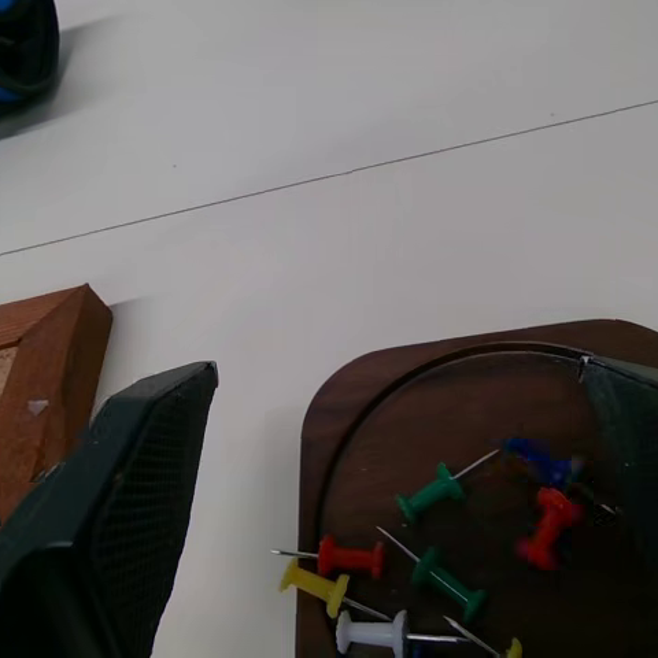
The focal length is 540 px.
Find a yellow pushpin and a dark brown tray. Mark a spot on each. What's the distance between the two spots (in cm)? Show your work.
Yellow pushpin: pixel (329, 590), depth ≈ 12.2 cm
Dark brown tray: pixel (411, 407), depth ≈ 14.3 cm
Gap across the image ≈ 4.4 cm
Depth gap = 14.3 − 12.2 = 2.1 cm
Straight-line distance = √(gap across the image² + depth gap²) = √(4.4² + 2.1²) = 4.9 cm
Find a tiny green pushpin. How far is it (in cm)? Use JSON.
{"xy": [444, 487], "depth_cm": 12.9}
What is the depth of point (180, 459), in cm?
8.0
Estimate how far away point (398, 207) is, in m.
0.20
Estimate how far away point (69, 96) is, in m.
0.32
